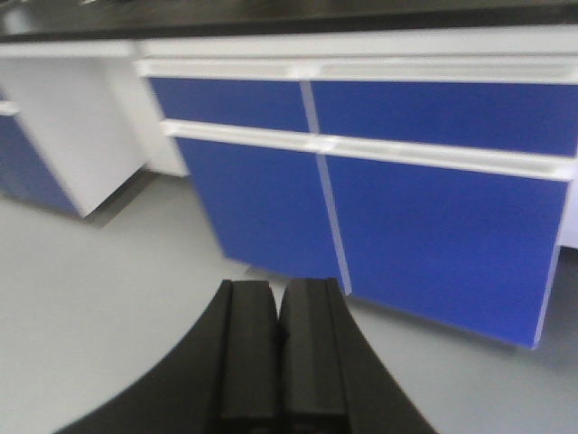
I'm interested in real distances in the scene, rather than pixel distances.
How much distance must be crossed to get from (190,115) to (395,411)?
907mm

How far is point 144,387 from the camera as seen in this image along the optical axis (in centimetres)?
7.4

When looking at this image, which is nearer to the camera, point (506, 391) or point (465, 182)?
point (465, 182)

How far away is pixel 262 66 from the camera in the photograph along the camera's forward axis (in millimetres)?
744

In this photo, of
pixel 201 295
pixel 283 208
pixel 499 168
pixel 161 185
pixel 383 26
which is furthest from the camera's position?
pixel 161 185

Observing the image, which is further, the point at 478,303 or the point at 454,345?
the point at 454,345

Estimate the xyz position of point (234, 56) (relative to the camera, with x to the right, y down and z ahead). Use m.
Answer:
(-0.074, -0.240, 0.759)

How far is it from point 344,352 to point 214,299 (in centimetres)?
3.6

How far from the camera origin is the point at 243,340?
0.093m

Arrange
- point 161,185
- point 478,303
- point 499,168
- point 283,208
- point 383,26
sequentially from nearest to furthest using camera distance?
point 383,26, point 499,168, point 478,303, point 283,208, point 161,185

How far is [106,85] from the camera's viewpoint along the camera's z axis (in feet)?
5.169

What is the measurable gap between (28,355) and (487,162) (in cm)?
131.4

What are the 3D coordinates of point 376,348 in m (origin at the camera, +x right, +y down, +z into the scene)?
(0.232, 0.357, 1.060)

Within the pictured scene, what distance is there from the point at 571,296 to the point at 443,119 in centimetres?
66.9

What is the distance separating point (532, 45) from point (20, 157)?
157.7 cm

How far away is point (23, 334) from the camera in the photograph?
4.501 ft

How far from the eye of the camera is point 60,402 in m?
1.146

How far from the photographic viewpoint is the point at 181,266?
1429 millimetres

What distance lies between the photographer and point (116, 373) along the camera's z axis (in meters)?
1.173

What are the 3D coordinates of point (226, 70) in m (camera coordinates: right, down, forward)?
(-0.092, -0.226, 0.790)

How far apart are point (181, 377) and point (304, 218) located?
891 mm

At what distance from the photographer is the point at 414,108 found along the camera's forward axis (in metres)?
0.655

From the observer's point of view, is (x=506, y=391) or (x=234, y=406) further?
(x=506, y=391)
